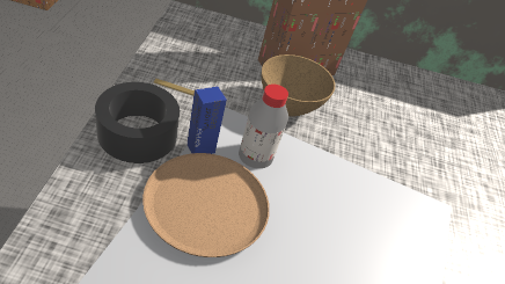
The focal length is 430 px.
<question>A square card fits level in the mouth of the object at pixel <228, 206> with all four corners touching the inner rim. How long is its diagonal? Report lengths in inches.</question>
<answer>6.1</answer>
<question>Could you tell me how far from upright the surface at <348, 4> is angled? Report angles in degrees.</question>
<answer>0</answer>
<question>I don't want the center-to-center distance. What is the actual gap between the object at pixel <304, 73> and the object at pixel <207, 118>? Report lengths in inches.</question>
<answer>4.1</answer>
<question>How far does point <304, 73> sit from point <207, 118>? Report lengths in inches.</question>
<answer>9.4</answer>
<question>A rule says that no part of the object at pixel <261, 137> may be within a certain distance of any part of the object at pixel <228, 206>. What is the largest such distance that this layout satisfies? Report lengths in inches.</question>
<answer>0.6</answer>
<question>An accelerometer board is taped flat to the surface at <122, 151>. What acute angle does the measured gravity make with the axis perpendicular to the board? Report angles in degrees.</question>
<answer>90</answer>
